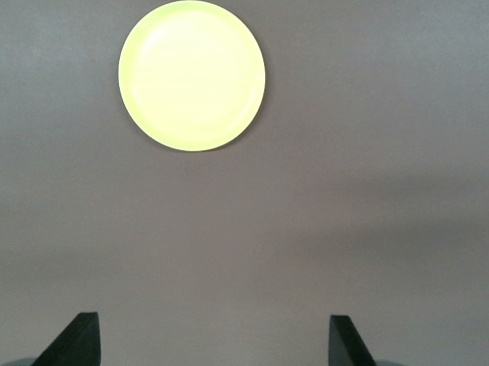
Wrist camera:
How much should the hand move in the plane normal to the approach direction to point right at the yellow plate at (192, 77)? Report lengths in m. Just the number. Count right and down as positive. -0.053, -0.156
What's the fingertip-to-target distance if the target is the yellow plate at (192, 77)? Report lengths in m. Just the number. 0.396
